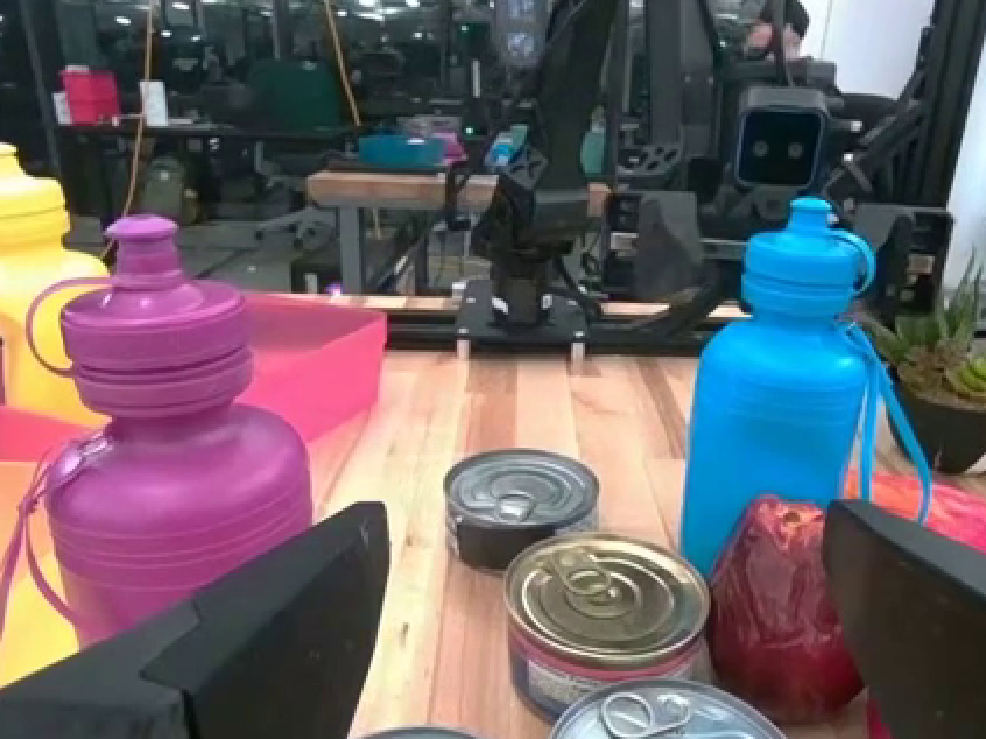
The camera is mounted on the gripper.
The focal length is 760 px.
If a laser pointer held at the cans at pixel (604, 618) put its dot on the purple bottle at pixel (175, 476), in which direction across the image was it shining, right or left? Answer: Left
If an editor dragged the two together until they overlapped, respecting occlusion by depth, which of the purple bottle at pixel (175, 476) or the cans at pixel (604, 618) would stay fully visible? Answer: The purple bottle
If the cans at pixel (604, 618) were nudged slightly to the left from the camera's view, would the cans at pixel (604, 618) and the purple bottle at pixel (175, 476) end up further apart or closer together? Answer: Closer together
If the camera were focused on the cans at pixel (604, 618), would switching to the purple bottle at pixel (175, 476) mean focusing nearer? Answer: Yes
